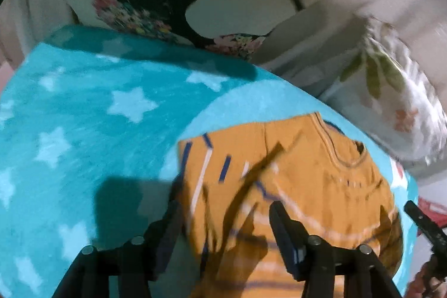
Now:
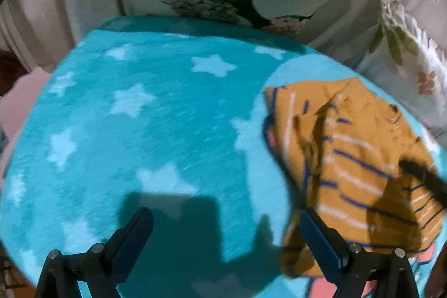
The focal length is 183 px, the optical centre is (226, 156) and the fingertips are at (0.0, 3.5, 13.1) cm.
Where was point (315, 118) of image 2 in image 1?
[238, 185]
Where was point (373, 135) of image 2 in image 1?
[315, 197]
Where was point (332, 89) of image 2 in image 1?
[275, 136]
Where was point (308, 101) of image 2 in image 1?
[231, 159]
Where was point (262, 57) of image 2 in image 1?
[194, 89]
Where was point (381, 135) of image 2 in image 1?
[327, 196]
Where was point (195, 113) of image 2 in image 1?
[103, 169]
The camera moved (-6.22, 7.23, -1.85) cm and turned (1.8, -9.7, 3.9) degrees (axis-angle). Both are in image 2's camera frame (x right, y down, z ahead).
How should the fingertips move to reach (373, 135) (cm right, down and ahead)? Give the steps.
Match in image 1: (315, 197)
Lens distortion: too large to triangulate
Depth ≈ 17.8 cm
Right of the camera ≈ 18.9 cm
Down from the camera ≈ -2.7 cm
From the fingertips = (right, down, depth) - fingertips = (18.9, -2.7, 17.8) - (0.0, 3.5, 13.1) = (18.9, -6.2, 4.7) cm
Would closing now pinch that exact spot? no
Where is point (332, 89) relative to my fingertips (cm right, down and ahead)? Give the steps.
Match in image 1: (275, 136)
Lens distortion: too large to triangulate
Depth ≈ 22.3 cm
Right of the camera ≈ 15.7 cm
Down from the camera ≈ -9.8 cm
From the fingertips = (right, down, depth) - fingertips = (15.7, -9.8, 22.3) - (0.0, 3.5, 13.1) = (15.7, -13.3, 9.2) cm
Would closing now pinch that exact spot? no
